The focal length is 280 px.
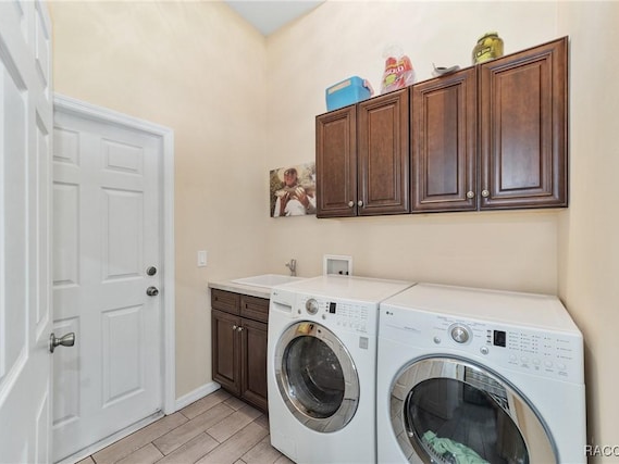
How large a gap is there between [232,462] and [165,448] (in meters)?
0.44

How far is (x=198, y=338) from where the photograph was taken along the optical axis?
88.0 inches

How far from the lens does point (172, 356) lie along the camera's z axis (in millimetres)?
2047

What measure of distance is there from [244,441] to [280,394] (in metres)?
0.49

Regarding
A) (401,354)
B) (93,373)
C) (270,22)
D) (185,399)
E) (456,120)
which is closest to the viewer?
(401,354)

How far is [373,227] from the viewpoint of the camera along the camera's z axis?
2.09m

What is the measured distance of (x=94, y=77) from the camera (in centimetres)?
172

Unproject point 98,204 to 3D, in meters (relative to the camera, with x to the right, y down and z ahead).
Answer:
(-1.29, -0.17, 1.75)

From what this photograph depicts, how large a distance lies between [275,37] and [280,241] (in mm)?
2008

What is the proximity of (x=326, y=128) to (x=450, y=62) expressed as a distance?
0.89 metres

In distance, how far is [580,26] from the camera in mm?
1014

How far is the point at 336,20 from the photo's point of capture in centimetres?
233

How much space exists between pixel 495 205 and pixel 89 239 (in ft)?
7.43

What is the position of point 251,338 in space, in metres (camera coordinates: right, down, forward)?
(-0.41, 0.76, 2.00)

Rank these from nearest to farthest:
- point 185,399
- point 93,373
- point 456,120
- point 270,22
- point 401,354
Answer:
point 401,354 → point 456,120 → point 93,373 → point 185,399 → point 270,22

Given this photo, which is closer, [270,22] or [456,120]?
[456,120]

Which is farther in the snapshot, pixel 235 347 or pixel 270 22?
pixel 270 22

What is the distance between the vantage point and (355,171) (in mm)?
1814

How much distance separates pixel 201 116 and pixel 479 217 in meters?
2.17

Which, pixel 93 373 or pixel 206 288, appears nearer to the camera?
pixel 93 373

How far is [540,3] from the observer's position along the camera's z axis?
1.49 meters

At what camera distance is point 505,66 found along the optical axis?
1298mm

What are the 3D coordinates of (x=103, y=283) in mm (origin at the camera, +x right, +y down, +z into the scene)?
(-1275, 317, 1772)
